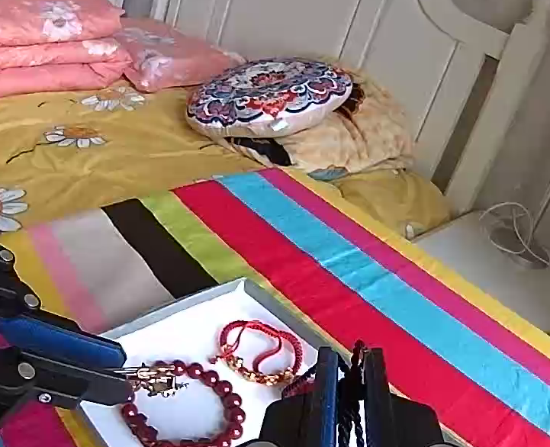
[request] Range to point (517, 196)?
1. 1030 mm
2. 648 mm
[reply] 1.
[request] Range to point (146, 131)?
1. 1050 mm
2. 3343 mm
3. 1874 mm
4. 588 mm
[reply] 1.
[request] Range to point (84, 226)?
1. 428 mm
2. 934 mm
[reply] 1.
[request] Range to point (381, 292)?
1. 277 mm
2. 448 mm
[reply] 2.
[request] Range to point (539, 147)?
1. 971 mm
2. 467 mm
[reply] 1.
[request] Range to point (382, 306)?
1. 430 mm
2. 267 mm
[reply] 1.
